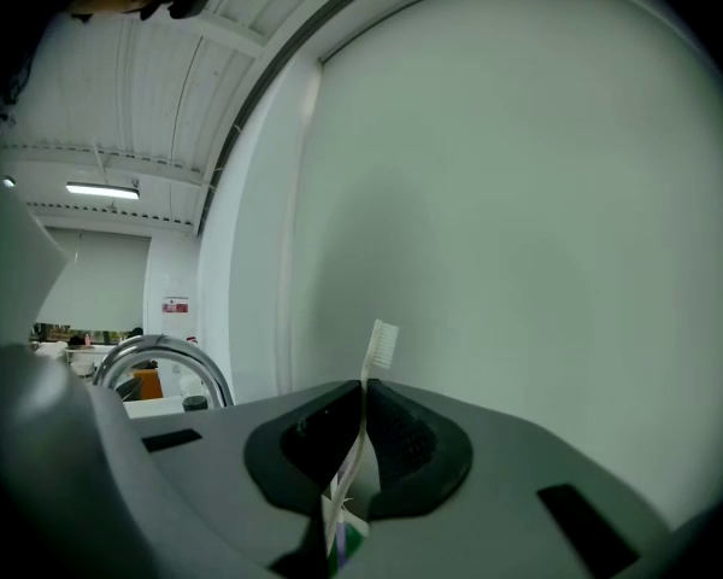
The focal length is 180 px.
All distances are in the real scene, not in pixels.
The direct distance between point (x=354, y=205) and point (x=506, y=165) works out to 26 centimeters.
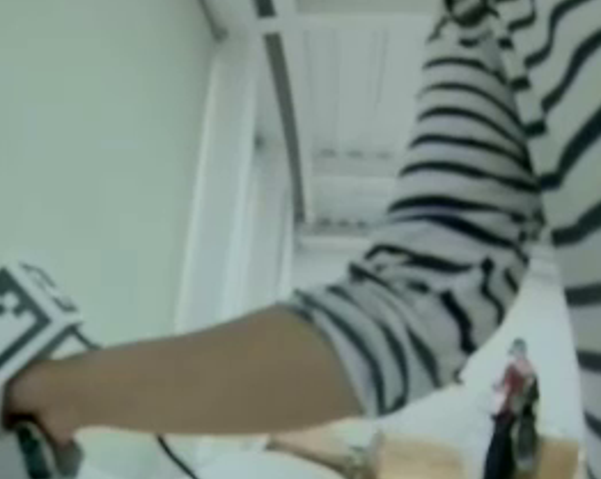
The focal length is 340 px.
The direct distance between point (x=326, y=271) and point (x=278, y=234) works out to 152 centimeters.
